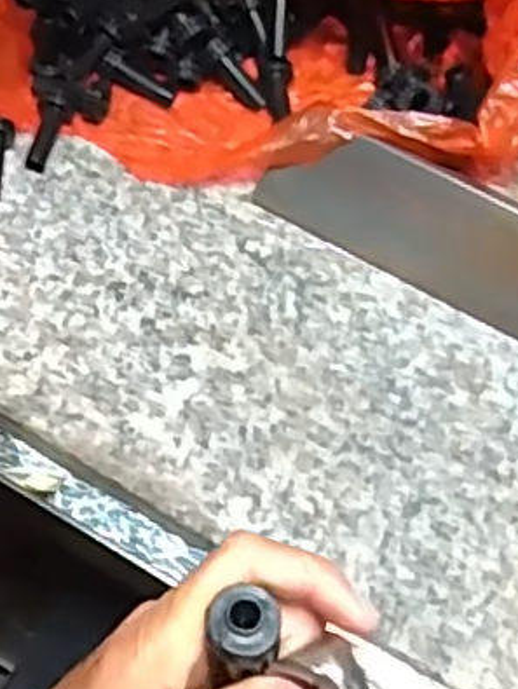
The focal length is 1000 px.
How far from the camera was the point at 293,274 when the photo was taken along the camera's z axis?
0.447m

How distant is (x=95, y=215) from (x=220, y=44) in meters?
0.104

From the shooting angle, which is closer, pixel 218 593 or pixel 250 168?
pixel 218 593

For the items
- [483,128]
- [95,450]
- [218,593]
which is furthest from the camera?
[483,128]

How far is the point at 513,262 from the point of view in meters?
0.441

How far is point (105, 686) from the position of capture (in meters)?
0.266

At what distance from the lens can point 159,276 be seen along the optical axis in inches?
17.20

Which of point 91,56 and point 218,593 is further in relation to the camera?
point 91,56

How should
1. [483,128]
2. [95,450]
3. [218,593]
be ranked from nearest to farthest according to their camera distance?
[218,593], [95,450], [483,128]

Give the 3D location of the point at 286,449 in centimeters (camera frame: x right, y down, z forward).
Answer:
(1.1, 4.2, 40.9)

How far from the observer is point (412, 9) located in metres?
0.493

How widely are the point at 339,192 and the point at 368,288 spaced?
0.046 m

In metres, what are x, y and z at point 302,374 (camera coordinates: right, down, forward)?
(0.018, 0.012, 0.425)

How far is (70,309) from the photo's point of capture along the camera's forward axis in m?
0.424

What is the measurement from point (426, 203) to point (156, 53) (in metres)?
0.147

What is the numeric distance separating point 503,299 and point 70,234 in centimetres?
19.2

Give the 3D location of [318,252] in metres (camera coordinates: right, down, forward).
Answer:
(0.027, -0.042, 0.452)

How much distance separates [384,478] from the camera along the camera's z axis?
40.8cm

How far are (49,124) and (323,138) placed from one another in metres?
0.128

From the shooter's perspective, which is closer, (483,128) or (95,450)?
(95,450)

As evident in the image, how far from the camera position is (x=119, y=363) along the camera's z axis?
1.362 ft

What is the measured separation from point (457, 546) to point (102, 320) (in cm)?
17.0

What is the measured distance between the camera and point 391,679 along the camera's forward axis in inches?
14.92
